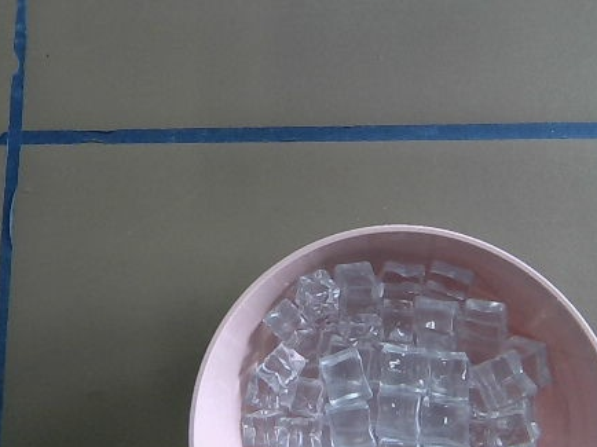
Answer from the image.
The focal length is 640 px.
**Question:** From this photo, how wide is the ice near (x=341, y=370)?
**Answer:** Close to 0.022 m.

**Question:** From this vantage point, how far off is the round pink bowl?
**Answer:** Close to 0.318 m.

